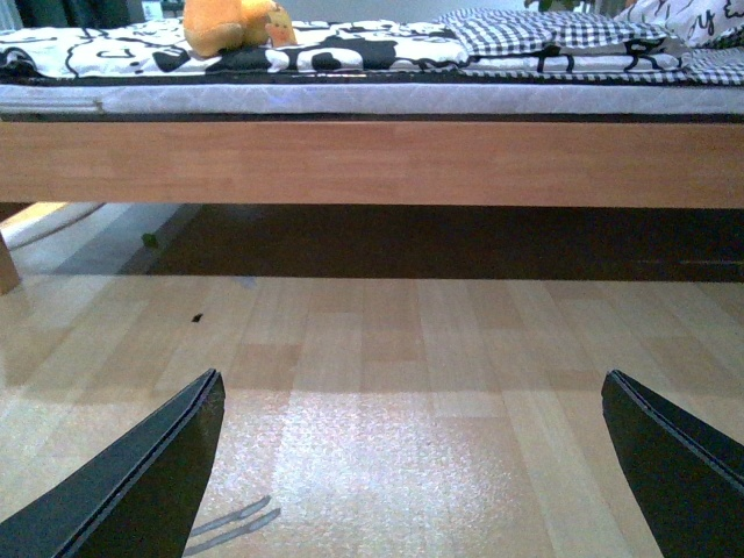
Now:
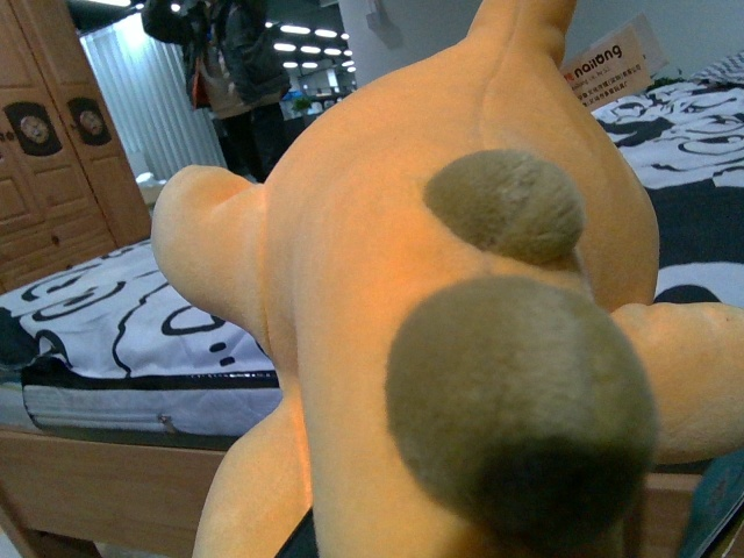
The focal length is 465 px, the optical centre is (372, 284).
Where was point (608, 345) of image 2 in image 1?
moved
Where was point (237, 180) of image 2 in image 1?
out of view
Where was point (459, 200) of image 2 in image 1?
out of view
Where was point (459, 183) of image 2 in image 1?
out of view
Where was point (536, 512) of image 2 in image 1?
on the gripper
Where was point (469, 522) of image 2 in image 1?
on the gripper
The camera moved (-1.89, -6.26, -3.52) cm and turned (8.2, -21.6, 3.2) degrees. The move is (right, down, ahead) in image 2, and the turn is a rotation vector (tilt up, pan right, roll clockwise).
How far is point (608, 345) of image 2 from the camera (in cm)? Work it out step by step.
In image 1: it moved, so can't triangulate
Estimated depth ≈ 5.4 cm
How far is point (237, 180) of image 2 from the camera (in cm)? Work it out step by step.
In image 1: out of view, so can't triangulate
Estimated depth ≈ 14.6 cm
